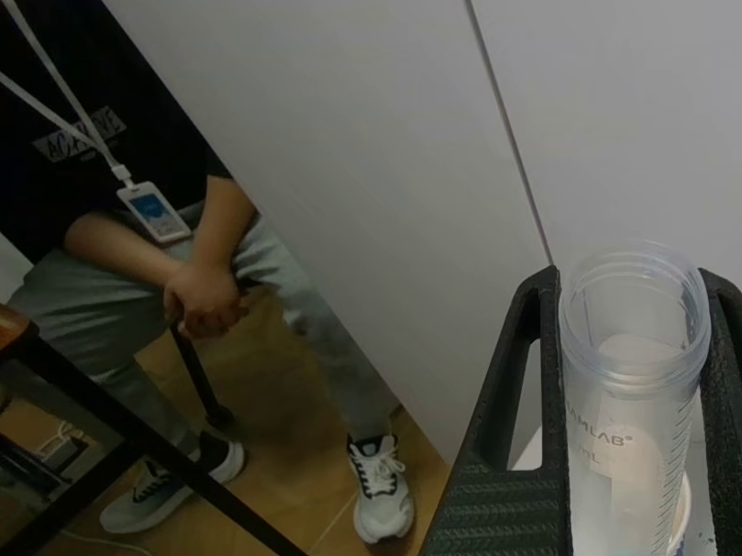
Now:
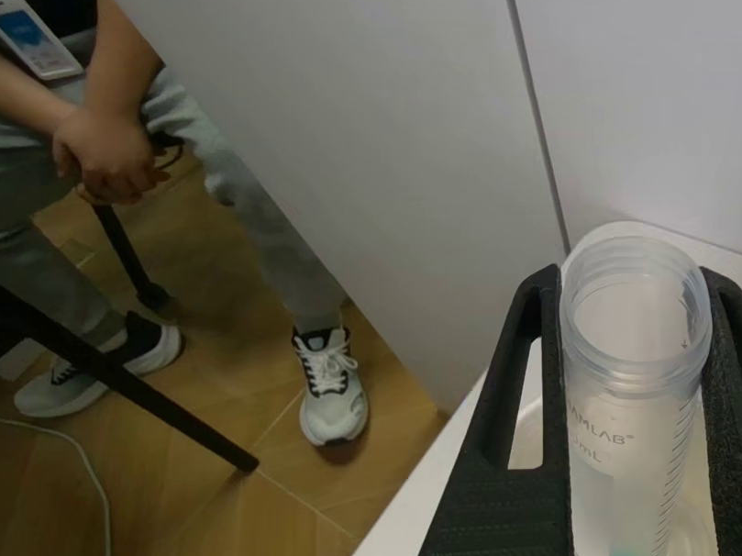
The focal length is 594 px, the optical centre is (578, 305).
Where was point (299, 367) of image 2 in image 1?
[353, 472]
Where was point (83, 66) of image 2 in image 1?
[192, 229]
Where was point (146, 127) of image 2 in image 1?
[235, 274]
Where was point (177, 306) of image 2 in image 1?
[240, 425]
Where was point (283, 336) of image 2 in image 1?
[338, 445]
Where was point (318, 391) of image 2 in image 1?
[371, 493]
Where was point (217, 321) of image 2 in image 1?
[277, 436]
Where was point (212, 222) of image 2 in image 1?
[271, 347]
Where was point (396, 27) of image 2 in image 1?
[454, 216]
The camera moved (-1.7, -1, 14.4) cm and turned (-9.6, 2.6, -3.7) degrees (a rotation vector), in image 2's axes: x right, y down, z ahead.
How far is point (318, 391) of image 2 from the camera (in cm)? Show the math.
Same point in image 1: (371, 493)
Lens distortion: small
Corrected for the turn = (371, 493) rotated by (9.6, -2.6, 3.7) degrees = (340, 376)
Disparity in x = 340 - 318 = 22 px
Pixels from centre = 340 - 578 = -238 px
Depth = (focal length * move right - pixels from centre * move ahead) / disparity = (594 * (-1.7) - (-238) * 14.4) / 22 = (-1009.8 - (-3427.2)) / 22 = 2417.4 / 22 = 109.9 cm
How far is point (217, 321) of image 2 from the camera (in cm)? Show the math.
Same point in image 1: (277, 436)
Lens distortion: small
Corrected for the turn = (277, 436) rotated by (9.6, -2.6, 3.7) degrees = (244, 316)
Disparity in x = 244 - 217 = 27 px
Pixels from centre = 244 - 578 = -334 px
Depth = (focal length * move right - pixels from centre * move ahead) / disparity = (594 * (-1.7) - (-334) * 14.4) / 27 = (-1009.8 - (-4809.6)) / 27 = 3799.8 / 27 = 140.7 cm
